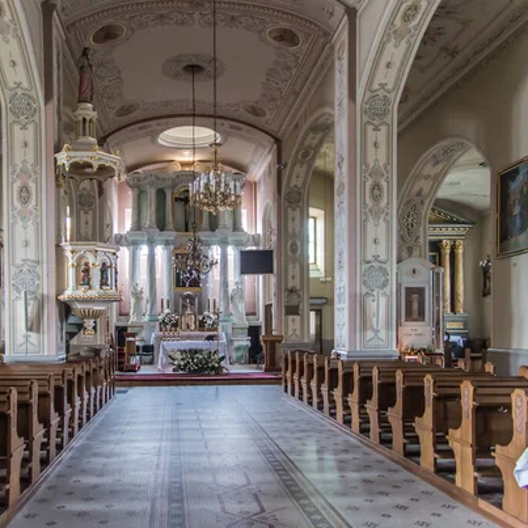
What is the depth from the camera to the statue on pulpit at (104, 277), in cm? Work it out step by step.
Opposite edges: (105, 262), (104, 288)
True size across the view ≈ 39.5 cm
Size in pixels = √((105 - 104)² + (288 - 262)²) = 26 px
Focal length ≈ 630 px
Distance from the camera = focal length · true size / size in pixels = 630 · 39.5 / 26 = 957.1 cm
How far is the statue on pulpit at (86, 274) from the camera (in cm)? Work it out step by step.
Opposite edges: (86, 262), (85, 286)
True size across the view ≈ 35.6 cm
Size in pixels = √((86 - 85)² + (286 - 262)²) = 24 px
Distance from the camera = focal length · true size / size in pixels = 630 · 35.6 / 24 = 934.5 cm
